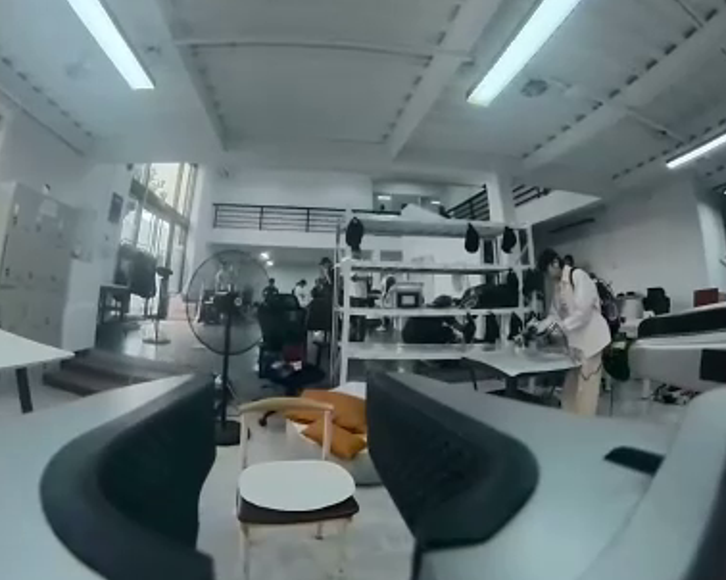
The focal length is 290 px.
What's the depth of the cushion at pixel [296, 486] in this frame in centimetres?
97
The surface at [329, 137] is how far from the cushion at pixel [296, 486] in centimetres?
330
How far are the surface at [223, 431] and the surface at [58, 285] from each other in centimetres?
230
